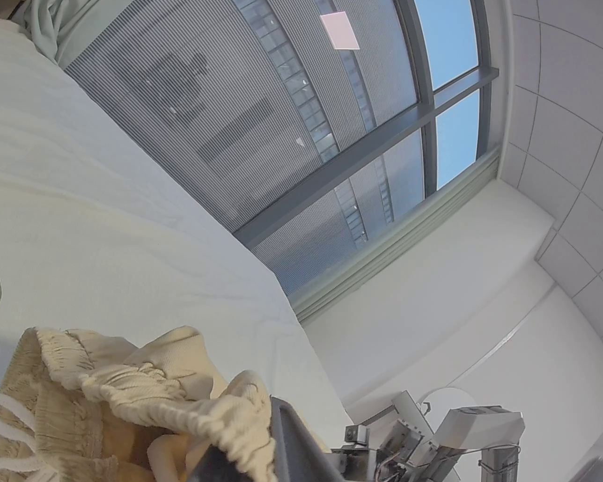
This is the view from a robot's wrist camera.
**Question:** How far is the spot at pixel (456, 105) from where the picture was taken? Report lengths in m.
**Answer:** 1.695m from the camera.

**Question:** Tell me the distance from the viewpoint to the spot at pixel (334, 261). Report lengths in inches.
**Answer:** Depth: 82.0in.

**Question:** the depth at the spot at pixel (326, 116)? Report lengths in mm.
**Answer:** Maybe 1370mm.

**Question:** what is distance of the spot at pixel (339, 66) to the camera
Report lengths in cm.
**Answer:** Estimated at 120.7cm.

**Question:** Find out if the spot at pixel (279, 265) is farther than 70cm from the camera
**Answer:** yes

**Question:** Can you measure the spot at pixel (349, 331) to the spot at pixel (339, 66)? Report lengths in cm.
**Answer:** Somewhere around 198.6cm.

